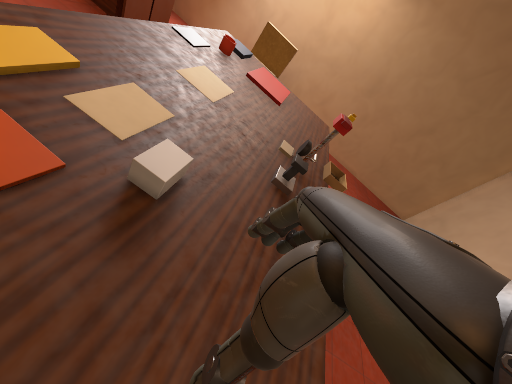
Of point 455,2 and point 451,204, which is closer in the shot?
point 455,2

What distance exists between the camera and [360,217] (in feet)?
0.280

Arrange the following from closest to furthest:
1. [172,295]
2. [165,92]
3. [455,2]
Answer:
[172,295] < [165,92] < [455,2]

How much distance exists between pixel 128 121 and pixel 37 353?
0.560 m

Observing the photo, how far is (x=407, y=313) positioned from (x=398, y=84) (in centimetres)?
428.1

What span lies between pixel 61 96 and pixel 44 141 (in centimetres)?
17.1

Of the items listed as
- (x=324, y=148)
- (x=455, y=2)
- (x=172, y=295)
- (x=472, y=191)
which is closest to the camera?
(x=172, y=295)

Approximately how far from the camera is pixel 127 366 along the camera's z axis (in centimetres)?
33.6

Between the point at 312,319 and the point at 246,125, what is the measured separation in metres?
1.060

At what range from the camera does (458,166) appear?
3660mm

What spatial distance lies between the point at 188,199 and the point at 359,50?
383.8 cm

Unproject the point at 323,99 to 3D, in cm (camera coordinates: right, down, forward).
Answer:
(122.4, -167.7, 367.2)

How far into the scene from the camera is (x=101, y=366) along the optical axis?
0.320 metres

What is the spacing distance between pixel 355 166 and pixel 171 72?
4.091 m

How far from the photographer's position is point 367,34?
3020mm

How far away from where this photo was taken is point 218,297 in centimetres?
48.4

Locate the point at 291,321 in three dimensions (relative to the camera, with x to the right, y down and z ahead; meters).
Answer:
(0.015, 0.053, 0.083)

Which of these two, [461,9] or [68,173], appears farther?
[461,9]

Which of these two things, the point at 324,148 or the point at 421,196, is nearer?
the point at 324,148

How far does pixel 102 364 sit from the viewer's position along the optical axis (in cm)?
32.2

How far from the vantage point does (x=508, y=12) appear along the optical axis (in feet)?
8.323

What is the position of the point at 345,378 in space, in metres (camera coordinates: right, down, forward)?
(0.647, 1.347, 1.463)

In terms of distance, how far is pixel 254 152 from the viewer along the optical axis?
0.954m
